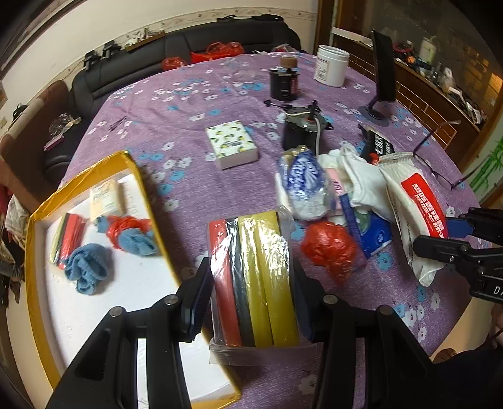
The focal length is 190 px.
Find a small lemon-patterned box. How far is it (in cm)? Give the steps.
Position in the image: (231, 145)
Opposite edges: (213, 150), (252, 138)
Span in the image = √((252 - 213)² + (150 - 138)²) = 41 px
Actual span ≈ 5.5 cm
Distance from the camera = focal length × actual span / span in the image = 190 × 5.5 / 41 = 25.5 cm
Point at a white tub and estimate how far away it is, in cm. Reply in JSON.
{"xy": [331, 64], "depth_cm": 35.5}
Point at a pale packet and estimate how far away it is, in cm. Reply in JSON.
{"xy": [105, 198], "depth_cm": 20.3}
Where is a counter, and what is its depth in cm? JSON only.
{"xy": [176, 94], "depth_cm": 38.8}
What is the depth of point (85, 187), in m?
0.216
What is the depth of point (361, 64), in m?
0.839
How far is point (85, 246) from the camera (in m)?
0.154
